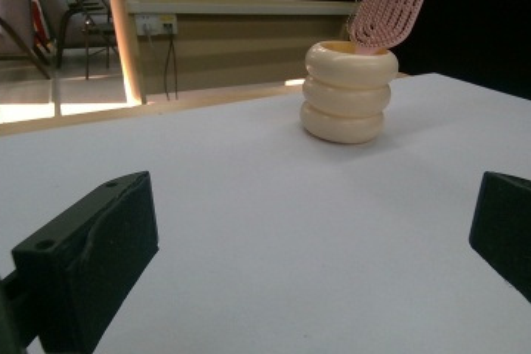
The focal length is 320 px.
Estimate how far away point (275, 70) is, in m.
1.754
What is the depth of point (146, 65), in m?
1.466
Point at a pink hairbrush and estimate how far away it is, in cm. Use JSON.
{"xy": [381, 21], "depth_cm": 33.2}
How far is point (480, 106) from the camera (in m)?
0.524
